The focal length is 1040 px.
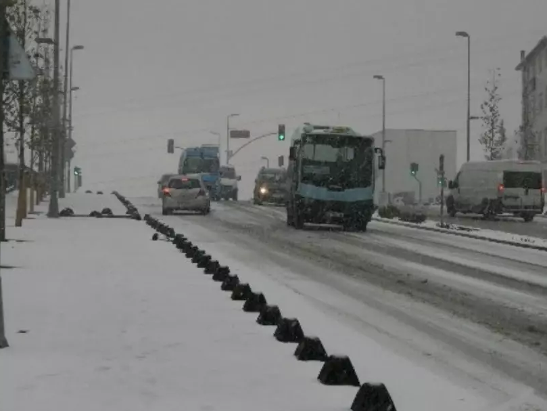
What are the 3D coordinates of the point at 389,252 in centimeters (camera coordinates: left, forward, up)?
(-256, 2310, -105)

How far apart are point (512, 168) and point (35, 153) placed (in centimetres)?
2034

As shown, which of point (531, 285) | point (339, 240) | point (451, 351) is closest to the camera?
point (451, 351)

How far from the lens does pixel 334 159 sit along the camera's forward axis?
33075 millimetres

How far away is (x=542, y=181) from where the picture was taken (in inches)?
1746

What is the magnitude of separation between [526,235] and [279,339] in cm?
2301

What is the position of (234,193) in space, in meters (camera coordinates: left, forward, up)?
(2.69, 71.80, 0.84)

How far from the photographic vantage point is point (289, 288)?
49.9 feet

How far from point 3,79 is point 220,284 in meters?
6.25

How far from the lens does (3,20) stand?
371 inches

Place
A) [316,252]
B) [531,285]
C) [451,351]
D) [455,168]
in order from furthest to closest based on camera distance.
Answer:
1. [455,168]
2. [316,252]
3. [531,285]
4. [451,351]

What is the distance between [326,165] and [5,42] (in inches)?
943

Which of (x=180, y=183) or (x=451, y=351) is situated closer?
(x=451, y=351)

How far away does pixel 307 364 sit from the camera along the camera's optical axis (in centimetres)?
843

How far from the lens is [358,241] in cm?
2738

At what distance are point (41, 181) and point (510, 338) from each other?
42.5 metres

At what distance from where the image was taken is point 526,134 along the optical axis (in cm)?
7849

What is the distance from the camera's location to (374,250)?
23899 millimetres

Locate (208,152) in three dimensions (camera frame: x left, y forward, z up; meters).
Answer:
(4.05, 65.08, 3.33)

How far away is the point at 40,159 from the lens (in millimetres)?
48550

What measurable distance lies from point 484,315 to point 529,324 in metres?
0.84

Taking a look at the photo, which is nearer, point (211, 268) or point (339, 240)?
point (211, 268)
